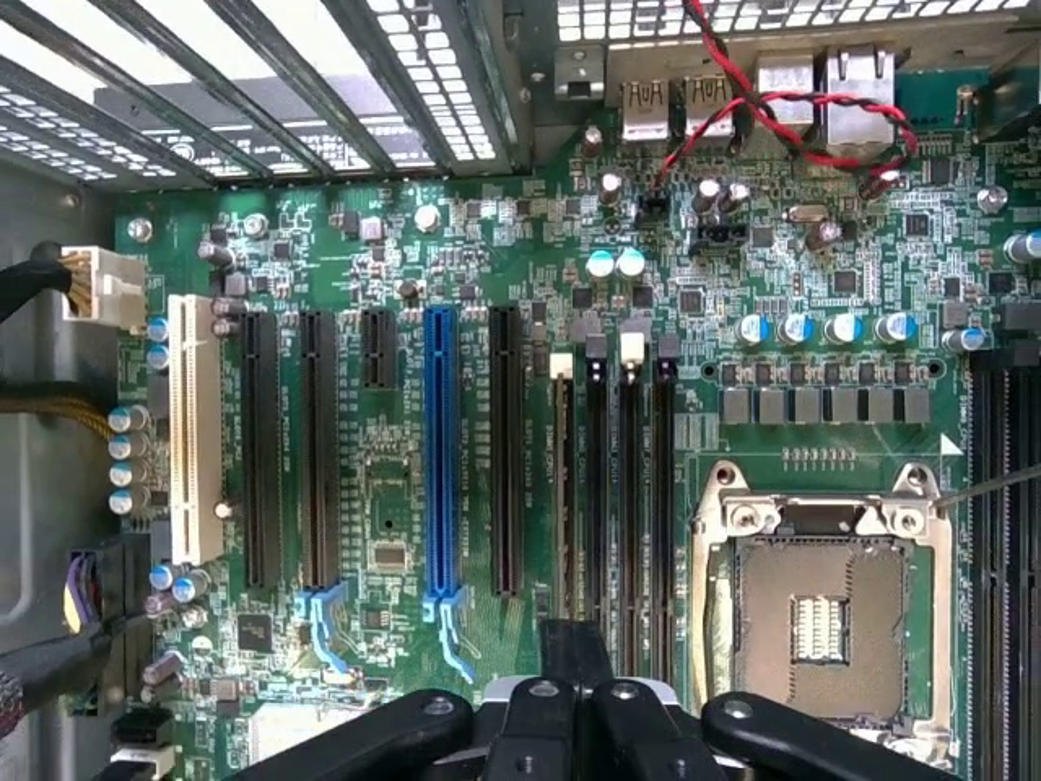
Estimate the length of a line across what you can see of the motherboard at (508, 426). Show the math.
True span ~ 26.7 cm
Opposite edges: (140, 428), (971, 424)
Span in pixels = sqrt((971 - 140)**2 + (428 - 424)**2) = 831 px
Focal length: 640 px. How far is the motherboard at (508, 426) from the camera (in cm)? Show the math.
Depth = focal length * true span / span in pixels = 640 * 26.7 / 831 = 20.6 cm
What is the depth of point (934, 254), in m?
0.19
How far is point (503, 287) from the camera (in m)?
0.20
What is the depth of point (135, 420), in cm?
21.3
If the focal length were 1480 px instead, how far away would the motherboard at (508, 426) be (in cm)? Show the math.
Depth = focal length * true span / span in pixels = 1480 * 26.7 / 831 = 47.6 cm
